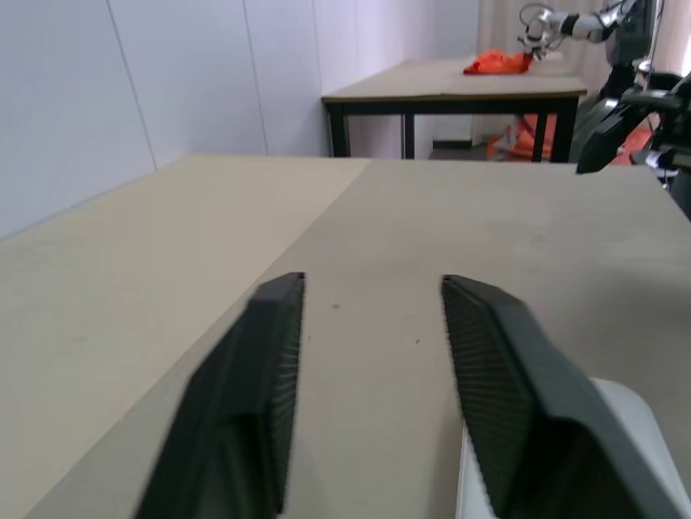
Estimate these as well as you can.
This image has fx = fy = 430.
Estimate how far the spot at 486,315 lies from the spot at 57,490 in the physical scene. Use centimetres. Roughly 24.7 centimetres
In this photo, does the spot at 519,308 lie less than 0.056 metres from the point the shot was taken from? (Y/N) N
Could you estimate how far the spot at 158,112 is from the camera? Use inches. Roughly 29.3 inches
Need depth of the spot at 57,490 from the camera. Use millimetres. Roughly 216 millimetres
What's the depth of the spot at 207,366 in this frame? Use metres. Roughly 0.071 metres
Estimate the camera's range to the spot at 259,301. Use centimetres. Roughly 8.1 centimetres
